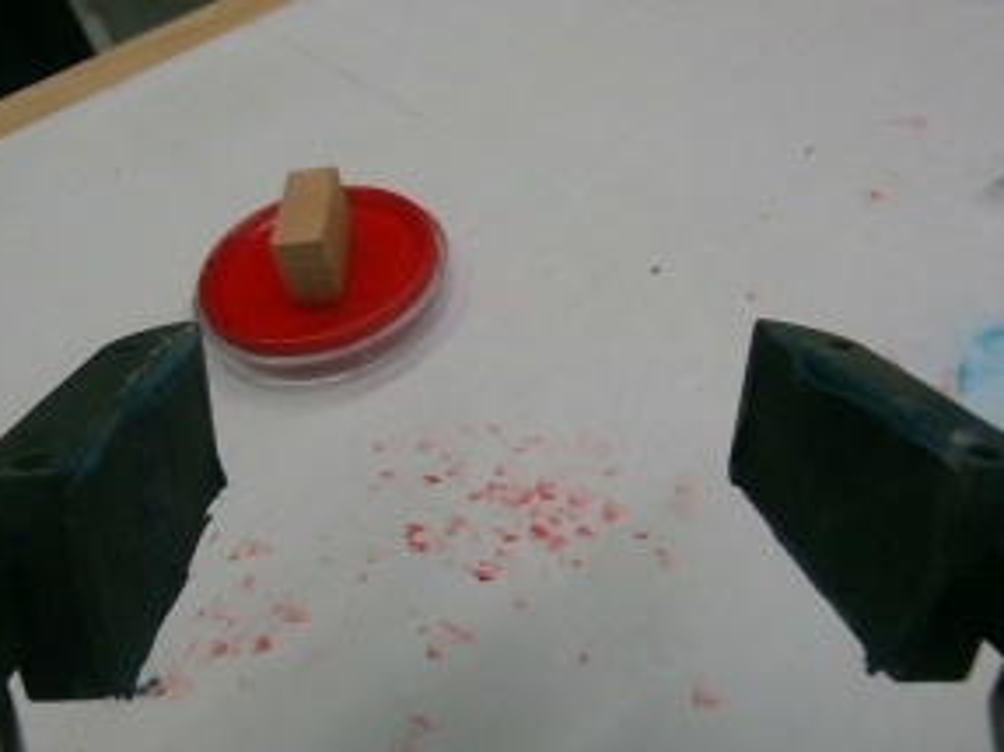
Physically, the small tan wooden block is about 4.0cm in length.
